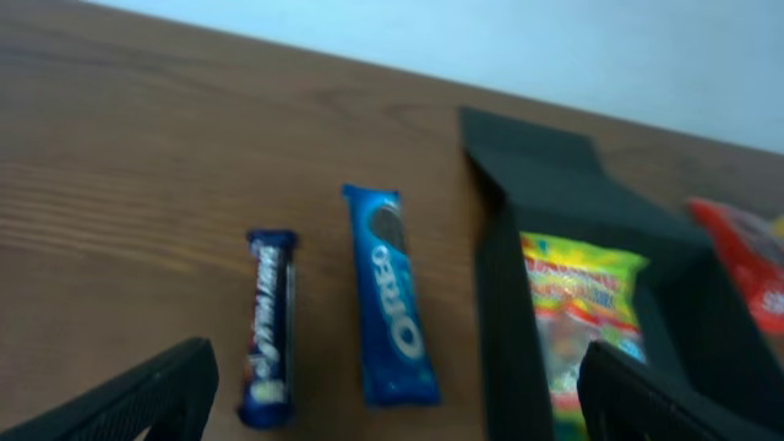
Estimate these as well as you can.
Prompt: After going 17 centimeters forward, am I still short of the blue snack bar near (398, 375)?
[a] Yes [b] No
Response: [b] No

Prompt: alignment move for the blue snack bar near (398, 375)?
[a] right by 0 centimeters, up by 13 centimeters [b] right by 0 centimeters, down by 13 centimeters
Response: [b] right by 0 centimeters, down by 13 centimeters

